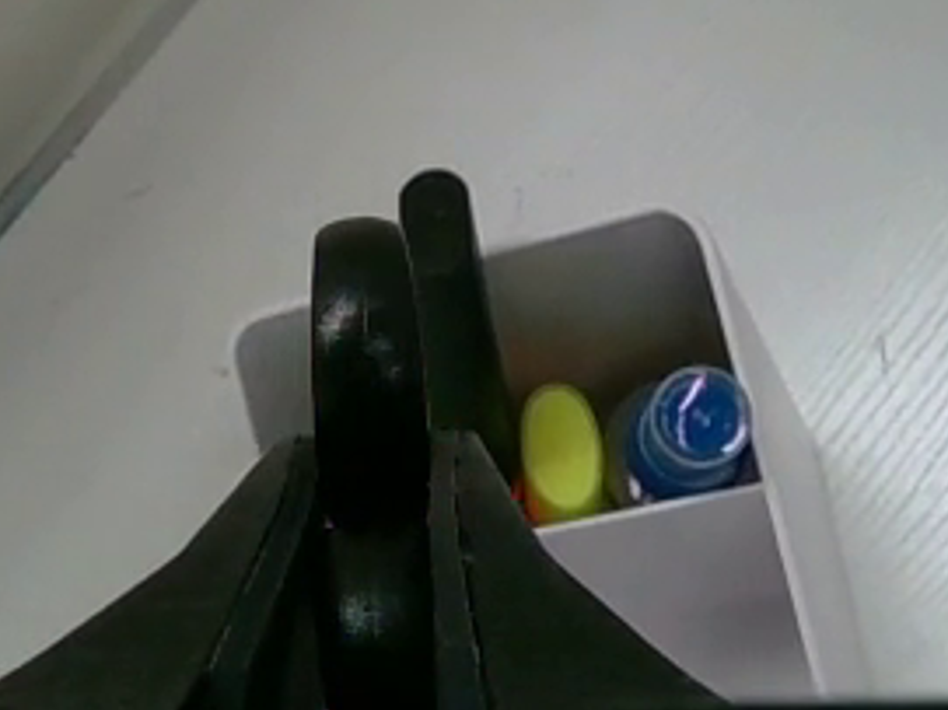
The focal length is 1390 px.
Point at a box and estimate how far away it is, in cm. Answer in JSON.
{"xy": [778, 557], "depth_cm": 25.0}
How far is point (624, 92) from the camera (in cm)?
41.2
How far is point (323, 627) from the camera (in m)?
0.112
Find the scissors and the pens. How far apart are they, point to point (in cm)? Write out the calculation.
Scissors: pixel (369, 487), depth ≈ 11.7 cm
Pens: pixel (561, 445), depth ≈ 26.0 cm
Difference across the image ≈ 3.2 cm
Depth difference = 26.0 - 11.7 = 14.3 cm
Distance = √(difference across the image² + depth difference²) = √(3.2² + 14.3²) = 14.7 cm
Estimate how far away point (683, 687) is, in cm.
8.2
